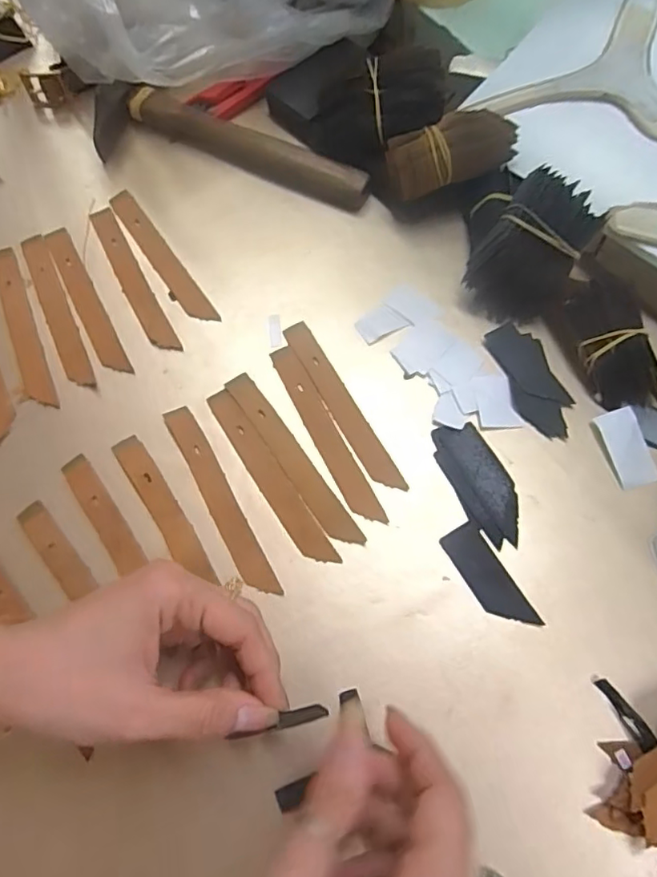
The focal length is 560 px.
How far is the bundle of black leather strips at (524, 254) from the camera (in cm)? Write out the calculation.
Endpoints: (575, 184), (483, 312)
Real size ≈ 9.9 cm
Apparent size = √((575 − 483)² + (312 − 184)²) = 158 px
Distance = focal length × real size / apparent size = 560 × 9.9 / 158 = 35.1 cm
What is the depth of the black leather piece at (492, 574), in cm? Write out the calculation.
Endpoints: (464, 523), (537, 626)
Real size ≈ 7.0 cm
Apparent size = √((537 − 464)² + (626 − 523)²) = 126 px
Distance = focal length × real size / apparent size = 560 × 7.0 / 126 = 31.1 cm
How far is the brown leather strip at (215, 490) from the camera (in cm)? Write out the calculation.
Endpoints: (174, 410), (266, 593)
Real size ≈ 11.9 cm
Apparent size = √((266 − 174)² + (593 − 410)²) = 205 px
Distance = focal length × real size / apparent size = 560 × 11.9 / 205 = 32.5 cm
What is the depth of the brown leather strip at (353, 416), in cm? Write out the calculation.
Endpoints: (291, 327), (394, 488)
Real size ≈ 11.9 cm
Apparent size = √((394 − 291)² + (488 − 327)²) = 191 px
Distance = focal length × real size / apparent size = 560 × 11.9 / 191 = 34.9 cm
